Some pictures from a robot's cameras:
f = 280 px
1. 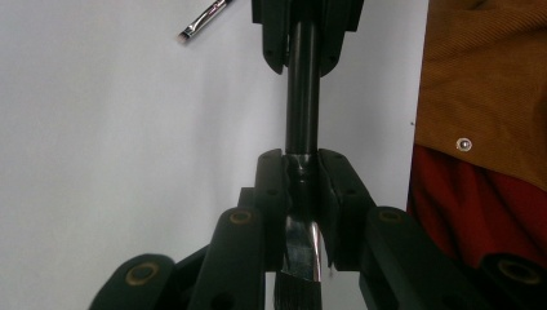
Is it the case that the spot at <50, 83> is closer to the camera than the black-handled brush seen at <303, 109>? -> No.
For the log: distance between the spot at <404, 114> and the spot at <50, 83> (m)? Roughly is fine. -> About 0.21m.
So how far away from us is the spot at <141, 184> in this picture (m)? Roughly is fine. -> About 0.15m.
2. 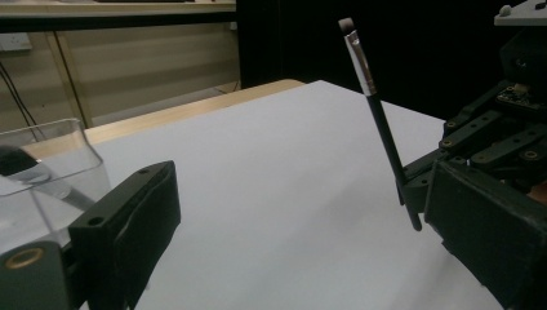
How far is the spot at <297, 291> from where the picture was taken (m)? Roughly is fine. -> About 0.22m.
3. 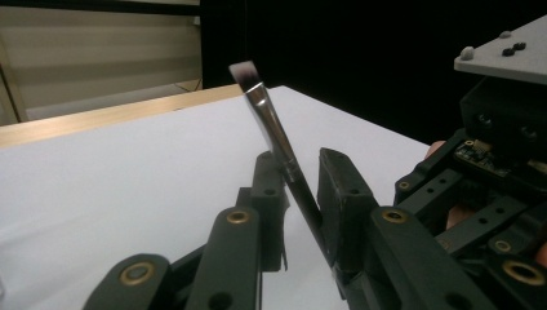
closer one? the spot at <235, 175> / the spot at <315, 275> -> The spot at <315, 275>.
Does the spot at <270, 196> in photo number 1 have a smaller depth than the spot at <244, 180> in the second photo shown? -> Yes.
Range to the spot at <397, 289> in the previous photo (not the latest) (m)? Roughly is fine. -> About 0.22m.
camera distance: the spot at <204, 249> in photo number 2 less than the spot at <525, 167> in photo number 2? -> No.
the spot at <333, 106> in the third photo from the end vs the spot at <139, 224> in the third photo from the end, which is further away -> The spot at <333, 106> in the third photo from the end.
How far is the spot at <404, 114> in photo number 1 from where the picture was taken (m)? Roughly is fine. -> About 0.18m.
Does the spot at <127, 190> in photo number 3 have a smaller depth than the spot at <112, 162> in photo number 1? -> No.
